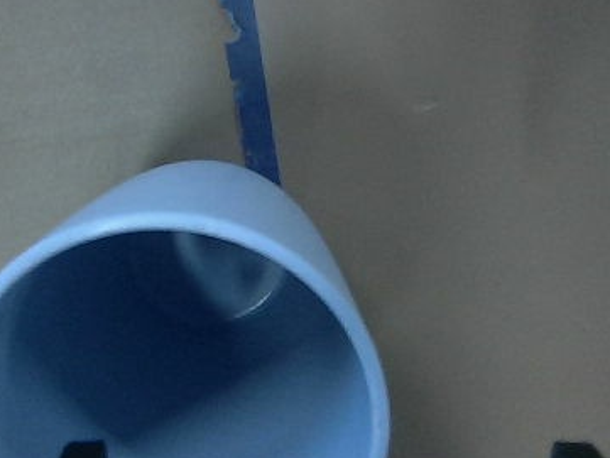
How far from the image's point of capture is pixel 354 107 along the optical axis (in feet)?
0.753

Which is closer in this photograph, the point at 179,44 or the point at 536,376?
the point at 179,44

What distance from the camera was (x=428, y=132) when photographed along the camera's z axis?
23.3 cm

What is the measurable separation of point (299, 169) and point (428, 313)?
0.061 meters

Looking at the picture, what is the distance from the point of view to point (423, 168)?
236mm

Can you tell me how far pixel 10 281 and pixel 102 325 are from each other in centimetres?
8.6

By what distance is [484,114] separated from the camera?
23.2 centimetres

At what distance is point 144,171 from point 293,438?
9.3 cm

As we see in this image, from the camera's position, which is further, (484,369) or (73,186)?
(484,369)

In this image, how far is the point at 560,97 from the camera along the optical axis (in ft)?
0.759

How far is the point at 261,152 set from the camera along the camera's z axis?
232mm

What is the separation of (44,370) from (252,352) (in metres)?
0.066

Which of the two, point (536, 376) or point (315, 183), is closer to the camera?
point (315, 183)

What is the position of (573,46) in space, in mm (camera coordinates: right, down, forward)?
(77, -53, 227)

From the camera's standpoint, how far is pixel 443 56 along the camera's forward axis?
226mm

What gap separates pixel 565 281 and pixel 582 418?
0.048m

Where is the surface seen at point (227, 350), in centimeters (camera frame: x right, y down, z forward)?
(-2.3, 3.6, 23.6)

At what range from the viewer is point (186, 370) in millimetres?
227

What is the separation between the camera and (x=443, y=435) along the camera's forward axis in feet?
0.855

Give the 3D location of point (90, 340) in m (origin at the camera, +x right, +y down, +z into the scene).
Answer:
(-0.057, 0.030, 0.207)

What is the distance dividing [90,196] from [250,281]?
2.17 inches
